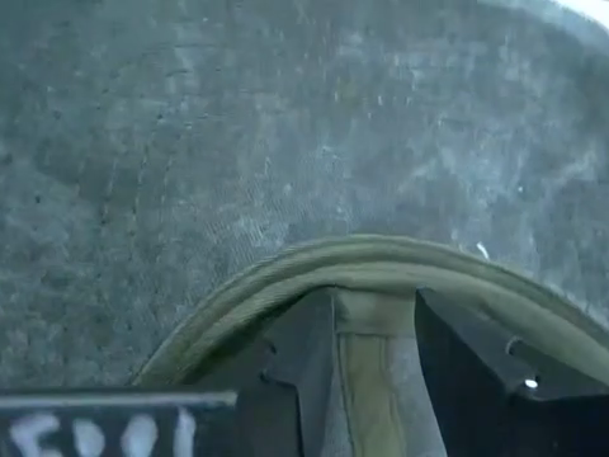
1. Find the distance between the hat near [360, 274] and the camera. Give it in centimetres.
About 11.5 centimetres.
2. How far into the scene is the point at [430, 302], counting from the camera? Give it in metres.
About 0.092 metres.
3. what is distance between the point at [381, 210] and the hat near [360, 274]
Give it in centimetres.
Around 2.0 centimetres, point to point.
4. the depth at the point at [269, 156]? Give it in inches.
Roughly 4.7 inches.
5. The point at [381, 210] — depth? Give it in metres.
I'd say 0.118 metres.
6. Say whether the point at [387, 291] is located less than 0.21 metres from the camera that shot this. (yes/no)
yes
